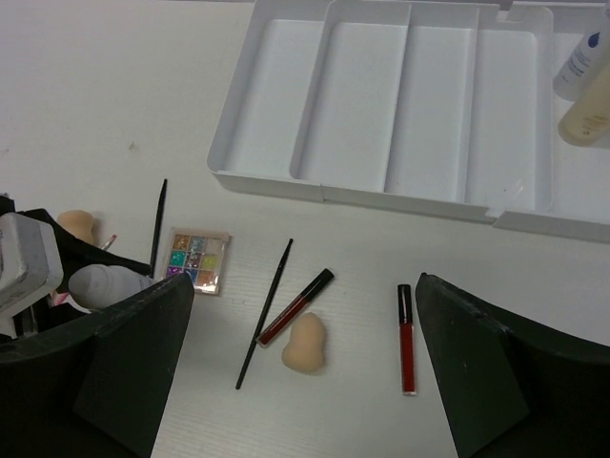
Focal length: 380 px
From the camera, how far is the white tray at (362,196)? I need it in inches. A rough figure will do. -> 15
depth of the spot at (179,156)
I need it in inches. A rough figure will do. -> 19
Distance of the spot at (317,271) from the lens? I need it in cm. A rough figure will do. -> 40
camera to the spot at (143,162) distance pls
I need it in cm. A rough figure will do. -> 48
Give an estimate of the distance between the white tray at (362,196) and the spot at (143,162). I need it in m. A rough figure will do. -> 0.28
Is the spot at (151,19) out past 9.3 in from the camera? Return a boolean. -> True
